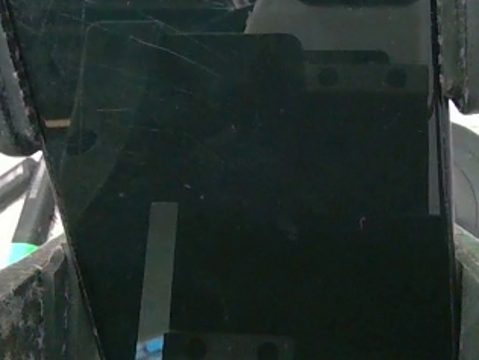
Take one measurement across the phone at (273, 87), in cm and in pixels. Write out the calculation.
Physical size ≈ 6.6 cm
Edges: (31, 103), (438, 77)
Size in the image = √((438 − 31)² + (103 − 77)²) = 408 px
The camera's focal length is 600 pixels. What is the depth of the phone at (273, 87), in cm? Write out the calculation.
Depth = focal length × physical size / size in the image = 600 × 6.6 / 408 = 9.7 cm
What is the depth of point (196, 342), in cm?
11.2
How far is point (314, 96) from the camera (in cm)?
9.5
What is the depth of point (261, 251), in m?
0.105
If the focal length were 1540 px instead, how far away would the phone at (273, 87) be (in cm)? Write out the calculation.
Depth = focal length × physical size / size in the image = 1540 × 6.6 / 408 = 24.9 cm
